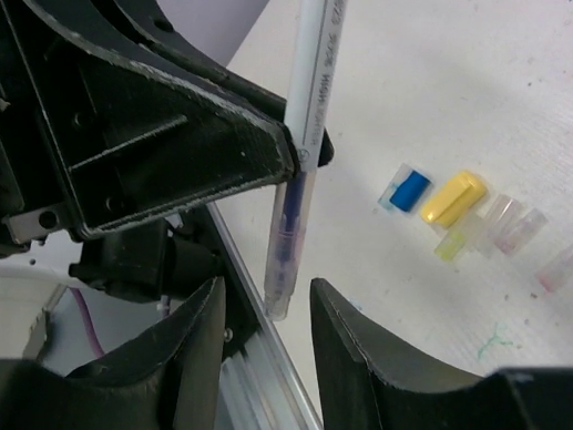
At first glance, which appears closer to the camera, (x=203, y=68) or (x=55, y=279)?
(x=203, y=68)

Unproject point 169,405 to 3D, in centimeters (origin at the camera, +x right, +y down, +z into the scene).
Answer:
(-1.8, 2.9, 6.6)

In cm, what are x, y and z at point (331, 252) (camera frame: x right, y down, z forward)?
(4.0, 3.3, 39.1)

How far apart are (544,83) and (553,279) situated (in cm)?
13.2

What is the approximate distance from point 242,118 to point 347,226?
286 millimetres

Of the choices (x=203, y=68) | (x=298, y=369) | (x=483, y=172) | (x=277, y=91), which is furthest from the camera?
(x=277, y=91)

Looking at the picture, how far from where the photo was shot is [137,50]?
0.414 ft

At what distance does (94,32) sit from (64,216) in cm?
6.1

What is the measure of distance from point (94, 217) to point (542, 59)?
0.307 meters

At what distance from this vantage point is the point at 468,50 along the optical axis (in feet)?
1.126

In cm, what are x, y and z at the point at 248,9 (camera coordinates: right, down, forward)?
(-5.4, -29.5, 61.6)

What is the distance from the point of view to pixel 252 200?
0.493 m

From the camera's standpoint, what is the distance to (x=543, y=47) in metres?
0.302

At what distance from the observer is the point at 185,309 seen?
11.0 centimetres

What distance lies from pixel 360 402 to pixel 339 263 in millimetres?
317

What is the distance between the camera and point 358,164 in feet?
1.294

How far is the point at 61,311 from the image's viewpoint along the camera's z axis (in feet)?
2.698

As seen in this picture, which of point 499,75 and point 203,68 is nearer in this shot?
point 203,68

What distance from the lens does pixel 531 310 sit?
0.268 metres

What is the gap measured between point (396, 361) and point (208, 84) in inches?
3.25

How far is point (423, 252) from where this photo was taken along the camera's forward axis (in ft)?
1.074

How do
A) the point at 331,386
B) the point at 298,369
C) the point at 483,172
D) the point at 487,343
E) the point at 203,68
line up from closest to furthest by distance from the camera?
1. the point at 331,386
2. the point at 203,68
3. the point at 487,343
4. the point at 483,172
5. the point at 298,369
